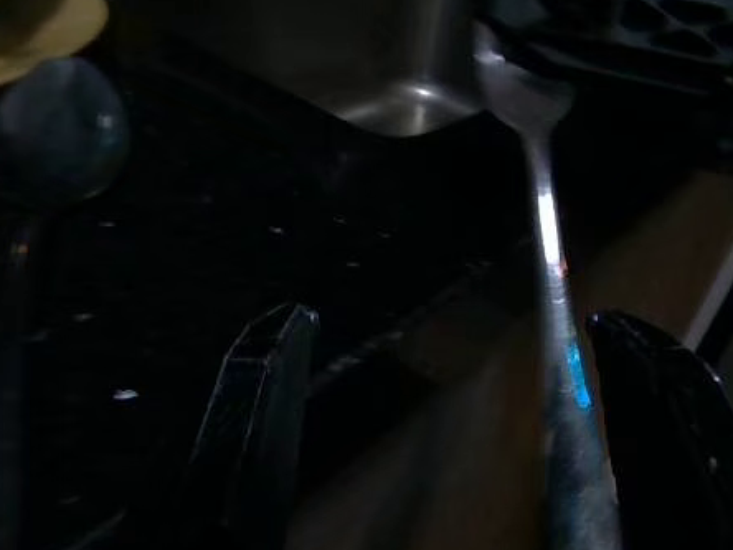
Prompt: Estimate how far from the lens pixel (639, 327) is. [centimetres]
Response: 9.5

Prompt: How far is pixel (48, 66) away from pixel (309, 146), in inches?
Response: 3.8

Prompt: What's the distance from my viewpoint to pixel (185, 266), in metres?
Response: 0.188

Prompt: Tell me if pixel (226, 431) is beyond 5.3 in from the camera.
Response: No.

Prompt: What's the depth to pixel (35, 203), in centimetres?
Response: 20.5

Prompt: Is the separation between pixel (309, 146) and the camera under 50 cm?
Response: Yes.

